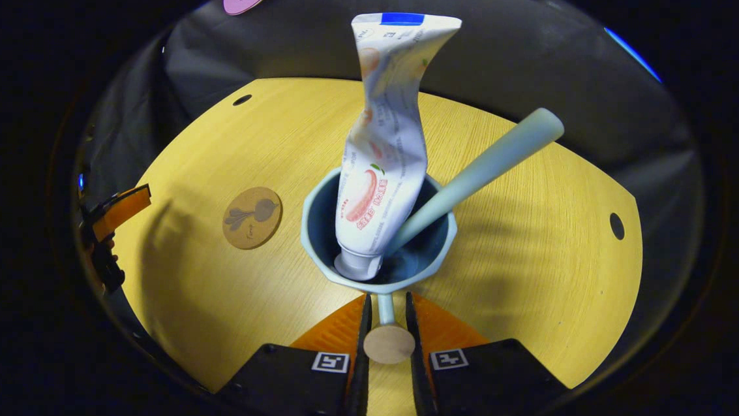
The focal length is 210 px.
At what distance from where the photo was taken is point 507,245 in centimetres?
17.4

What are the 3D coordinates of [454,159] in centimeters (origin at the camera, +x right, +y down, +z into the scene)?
(10.4, -6.9, 23.8)

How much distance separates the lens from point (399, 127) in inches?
2.91

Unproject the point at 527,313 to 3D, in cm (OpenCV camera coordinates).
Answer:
(14.9, 11.7, 13.2)

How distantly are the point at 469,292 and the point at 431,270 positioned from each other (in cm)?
10.7

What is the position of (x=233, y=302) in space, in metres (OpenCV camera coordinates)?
(-0.151, 0.114, 0.168)

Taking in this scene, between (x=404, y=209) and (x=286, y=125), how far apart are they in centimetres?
30.8

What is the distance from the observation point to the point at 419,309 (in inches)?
4.42

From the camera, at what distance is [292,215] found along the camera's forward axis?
0.717ft

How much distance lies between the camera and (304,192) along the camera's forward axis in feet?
0.76

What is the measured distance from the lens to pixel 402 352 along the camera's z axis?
0.230 feet

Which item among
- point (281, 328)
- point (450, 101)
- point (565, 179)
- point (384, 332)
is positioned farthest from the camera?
point (450, 101)

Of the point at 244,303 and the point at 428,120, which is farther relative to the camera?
the point at 428,120

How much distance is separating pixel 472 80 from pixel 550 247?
0.33m

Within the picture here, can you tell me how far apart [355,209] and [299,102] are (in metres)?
0.36

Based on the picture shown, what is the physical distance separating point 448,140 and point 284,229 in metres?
0.24

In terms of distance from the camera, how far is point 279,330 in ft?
0.50

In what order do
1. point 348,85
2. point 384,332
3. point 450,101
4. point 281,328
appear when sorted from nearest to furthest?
point 384,332, point 281,328, point 450,101, point 348,85

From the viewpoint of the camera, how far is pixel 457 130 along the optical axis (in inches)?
10.50

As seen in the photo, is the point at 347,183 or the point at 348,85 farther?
the point at 348,85

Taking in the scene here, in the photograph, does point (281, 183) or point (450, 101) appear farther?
point (450, 101)

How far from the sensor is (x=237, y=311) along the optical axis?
0.16 meters

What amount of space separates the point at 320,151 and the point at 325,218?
0.568 ft
